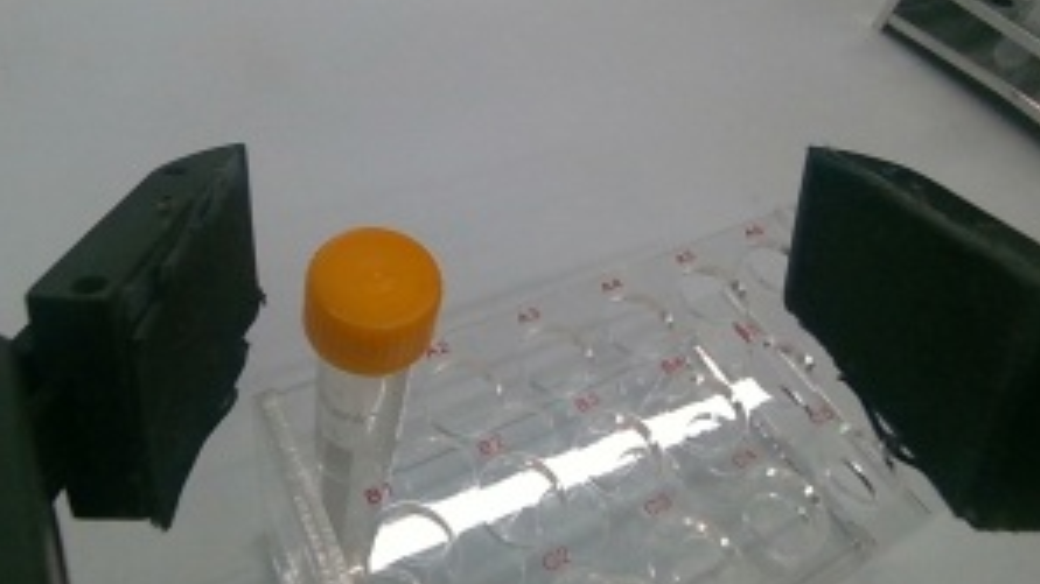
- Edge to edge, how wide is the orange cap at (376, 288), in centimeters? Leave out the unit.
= 2.0
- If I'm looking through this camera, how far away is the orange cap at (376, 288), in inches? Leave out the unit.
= 4.5
